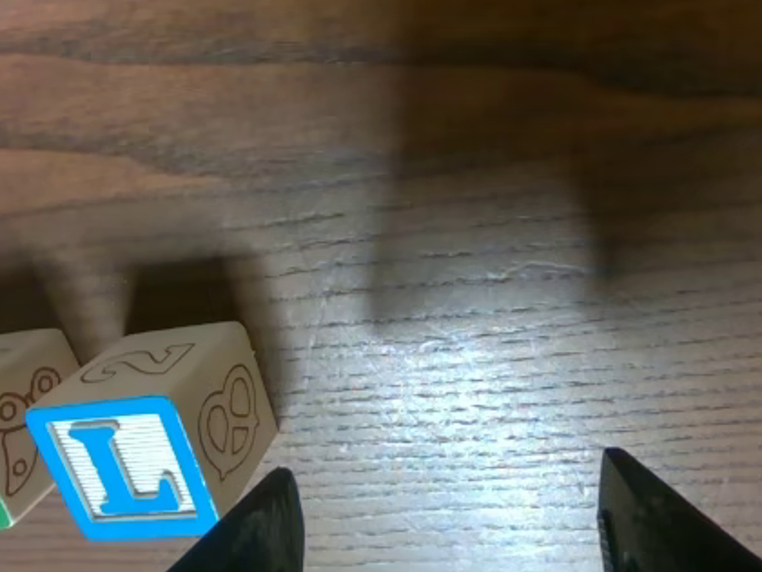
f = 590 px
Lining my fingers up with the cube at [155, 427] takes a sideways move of 4.8 cm to the left.
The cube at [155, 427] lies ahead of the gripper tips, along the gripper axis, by 1.0 cm.
